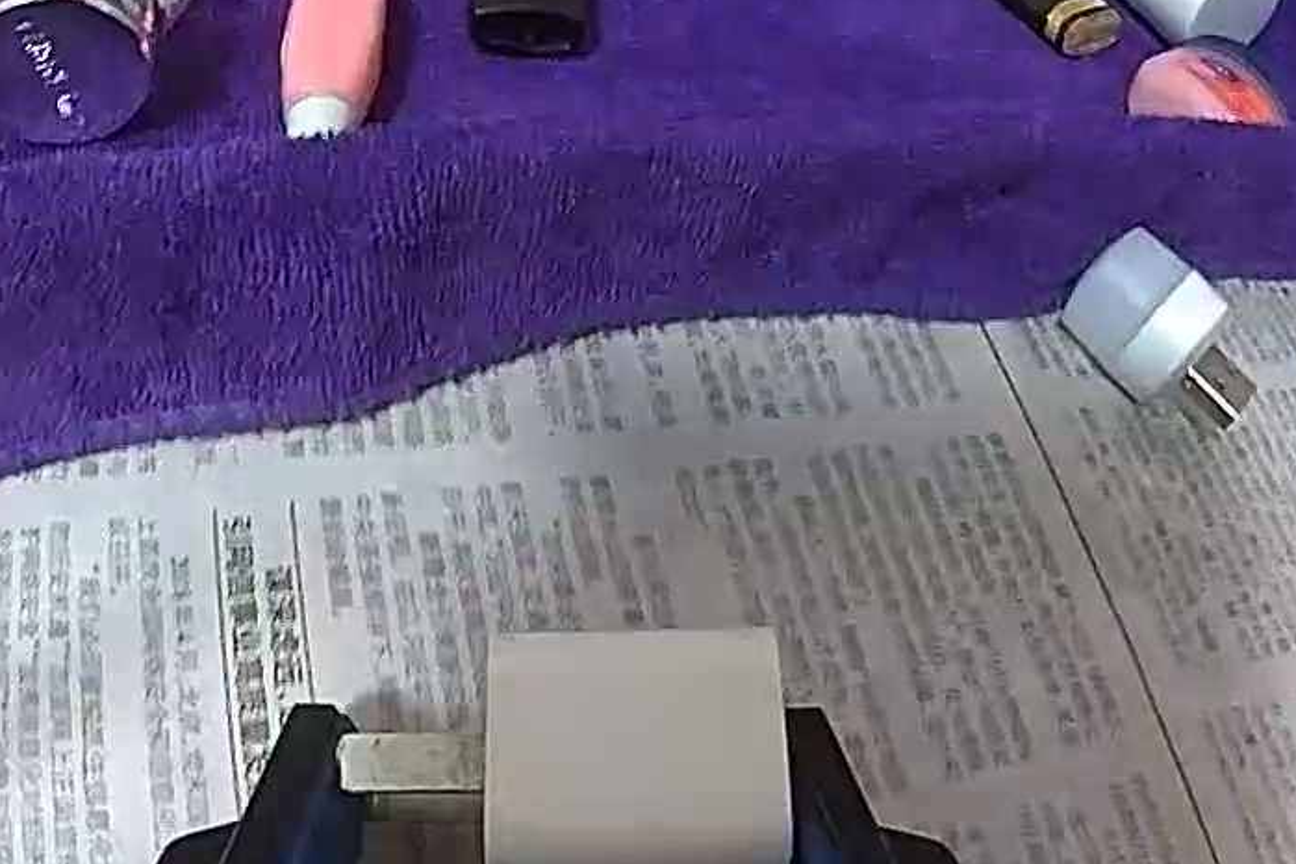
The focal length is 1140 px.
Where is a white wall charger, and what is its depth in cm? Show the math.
Location: (629, 770)
Opposite edges: (343, 777), (788, 777)
Apparent span = 788 - 343 = 445 px
Physical span ~ 4.3 cm
Depth = focal length * physical span / apparent span = 1140 * 4.3 / 445 = 11.0 cm
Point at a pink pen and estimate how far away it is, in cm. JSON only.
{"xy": [336, 2], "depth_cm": 18.0}
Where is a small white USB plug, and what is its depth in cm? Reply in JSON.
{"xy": [1144, 316], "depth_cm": 16.1}
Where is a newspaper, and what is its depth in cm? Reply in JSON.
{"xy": [759, 533], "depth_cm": 15.3}
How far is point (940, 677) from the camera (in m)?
0.143
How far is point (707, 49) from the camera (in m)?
0.205
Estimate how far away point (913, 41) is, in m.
0.218
